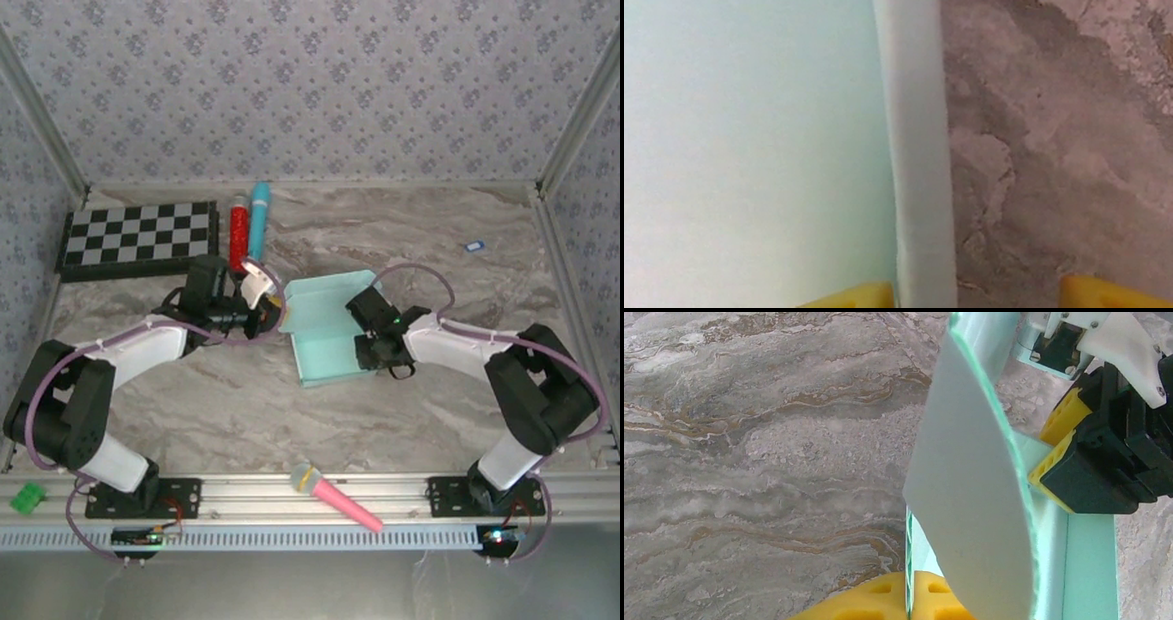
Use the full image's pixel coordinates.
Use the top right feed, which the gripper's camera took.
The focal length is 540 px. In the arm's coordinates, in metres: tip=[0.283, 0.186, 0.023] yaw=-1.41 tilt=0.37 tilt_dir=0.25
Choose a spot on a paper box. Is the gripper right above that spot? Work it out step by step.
Paper box: pixel (685, 159)
Where the gripper would land: (979, 284)
Error right in the picture ≈ -0.054 m
Error up in the picture ≈ 0.026 m
Picture right, in the arm's axes = (cos(yaw), sin(yaw)) = (cos(-1.41), sin(-1.41)) = (0.160, -0.987)
Picture up, in the arm's axes = (-sin(yaw), cos(yaw)) = (0.987, 0.160)
Move = error right × picture right + error up × picture up = -0.054 × (0.160, -0.987) + 0.026 × (0.987, 0.160) = (0.017, 0.057) m
Target = tip + move = (0.283, 0.186) + (0.017, 0.057) = (0.300, 0.243) m
Distance to move = √(0.017² + 0.057²) = 0.059 m
Lined up (within 0.02 m)? 0.059 ≥ 0.02, so no
